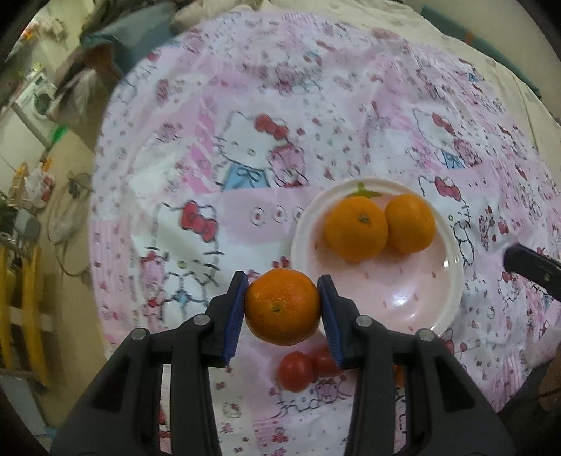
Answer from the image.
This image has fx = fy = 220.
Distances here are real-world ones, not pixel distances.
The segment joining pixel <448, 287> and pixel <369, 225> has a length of 12.9 cm.
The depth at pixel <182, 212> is 20.5 cm.
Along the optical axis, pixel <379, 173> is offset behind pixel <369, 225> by 7.8 cm.
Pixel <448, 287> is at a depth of 17.9 cm.
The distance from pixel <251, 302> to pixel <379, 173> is 23.5 cm.
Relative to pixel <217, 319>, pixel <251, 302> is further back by 2.2 cm.
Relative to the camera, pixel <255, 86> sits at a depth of 29.6 cm.
